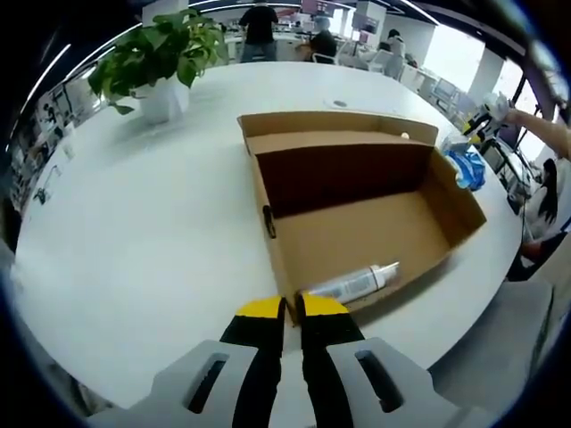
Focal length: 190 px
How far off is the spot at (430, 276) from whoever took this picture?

0.205 metres

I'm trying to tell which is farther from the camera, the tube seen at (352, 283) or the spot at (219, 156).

the spot at (219, 156)

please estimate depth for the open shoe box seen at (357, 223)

0.243 metres

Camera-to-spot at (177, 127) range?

0.350 metres

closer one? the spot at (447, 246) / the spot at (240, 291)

the spot at (240, 291)

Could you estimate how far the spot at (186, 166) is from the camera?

0.282 metres

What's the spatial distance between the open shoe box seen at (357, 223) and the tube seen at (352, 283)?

0.095 metres

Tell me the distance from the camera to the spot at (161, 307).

0.160 metres

